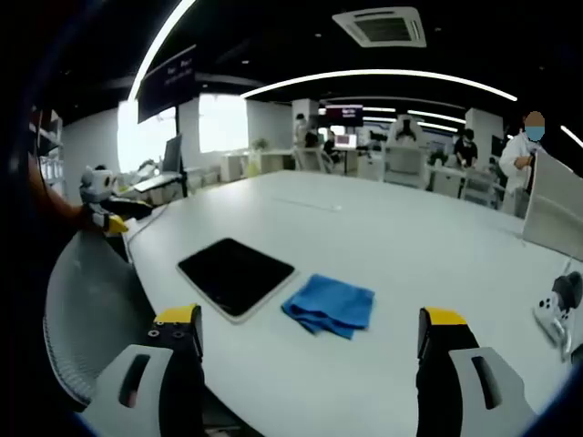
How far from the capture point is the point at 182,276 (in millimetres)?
329

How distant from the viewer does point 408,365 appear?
0.17 meters

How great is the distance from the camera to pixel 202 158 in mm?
4382

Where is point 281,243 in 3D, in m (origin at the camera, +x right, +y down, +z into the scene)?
(-0.052, 0.049, 0.458)

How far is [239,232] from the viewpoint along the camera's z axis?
1.679 feet

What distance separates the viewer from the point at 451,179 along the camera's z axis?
2167mm

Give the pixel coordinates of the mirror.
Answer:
(235, 276)

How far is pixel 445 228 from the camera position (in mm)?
514

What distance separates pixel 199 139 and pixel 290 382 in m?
5.38

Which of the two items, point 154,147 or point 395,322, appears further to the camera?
point 154,147

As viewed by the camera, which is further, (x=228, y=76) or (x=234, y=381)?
(x=228, y=76)

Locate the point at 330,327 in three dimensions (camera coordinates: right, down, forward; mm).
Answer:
(37, 141, 232)

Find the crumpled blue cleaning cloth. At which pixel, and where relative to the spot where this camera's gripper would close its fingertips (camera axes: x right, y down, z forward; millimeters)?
[330, 305], offset (29, 65, 134)

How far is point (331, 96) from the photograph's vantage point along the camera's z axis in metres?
5.27

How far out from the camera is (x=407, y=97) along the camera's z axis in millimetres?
4061

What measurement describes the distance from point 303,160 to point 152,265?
2.17m

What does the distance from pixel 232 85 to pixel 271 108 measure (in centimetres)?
184.9

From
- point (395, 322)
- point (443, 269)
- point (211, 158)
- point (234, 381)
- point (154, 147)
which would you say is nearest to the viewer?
point (234, 381)

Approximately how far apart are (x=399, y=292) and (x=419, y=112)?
258.83 inches
